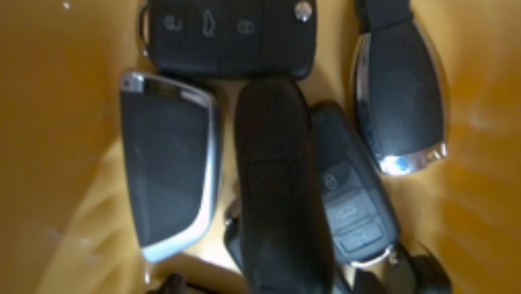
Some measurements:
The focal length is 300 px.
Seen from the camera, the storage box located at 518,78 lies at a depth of 10.0 centimeters.
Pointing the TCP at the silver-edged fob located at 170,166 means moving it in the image up.
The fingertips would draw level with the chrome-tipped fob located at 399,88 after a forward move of 4.7 centimeters.
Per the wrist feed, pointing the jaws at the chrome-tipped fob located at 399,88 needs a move up.
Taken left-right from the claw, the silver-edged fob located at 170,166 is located 3.8 centimeters to the left.
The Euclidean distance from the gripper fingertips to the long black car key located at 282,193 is 2.8 centimeters.
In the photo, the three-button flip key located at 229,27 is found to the left of the gripper.
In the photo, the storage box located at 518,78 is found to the right of the gripper.
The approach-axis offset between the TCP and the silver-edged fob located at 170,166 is 3.5 centimeters.
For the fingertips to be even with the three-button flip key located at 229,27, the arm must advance 5.2 centimeters.
